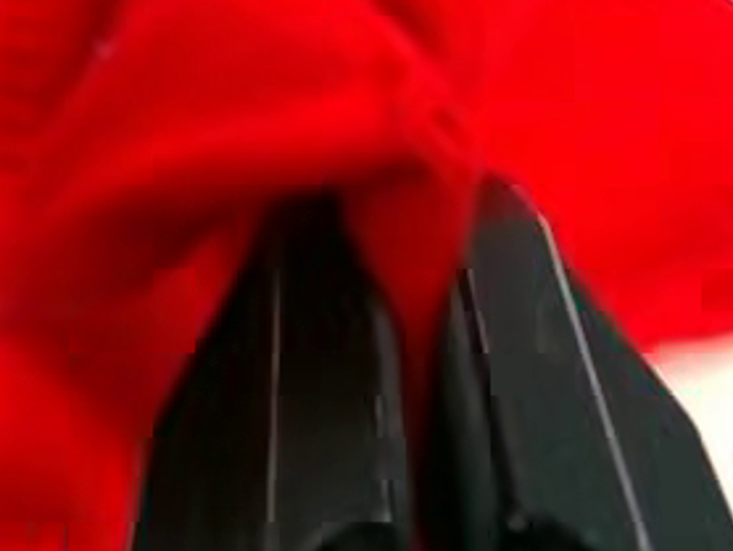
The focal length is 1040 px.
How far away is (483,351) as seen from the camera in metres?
0.064

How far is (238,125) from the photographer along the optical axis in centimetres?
7.1

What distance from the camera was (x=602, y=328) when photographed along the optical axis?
2.63 inches

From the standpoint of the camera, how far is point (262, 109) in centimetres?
7.0

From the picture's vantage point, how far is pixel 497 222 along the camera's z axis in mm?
70

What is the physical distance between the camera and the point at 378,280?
0.221ft
